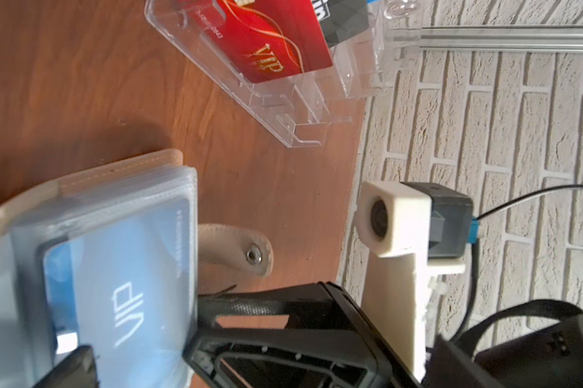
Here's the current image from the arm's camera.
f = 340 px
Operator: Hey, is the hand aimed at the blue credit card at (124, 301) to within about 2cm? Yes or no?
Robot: no
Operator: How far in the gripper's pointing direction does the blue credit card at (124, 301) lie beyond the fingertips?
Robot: approximately 1.9cm
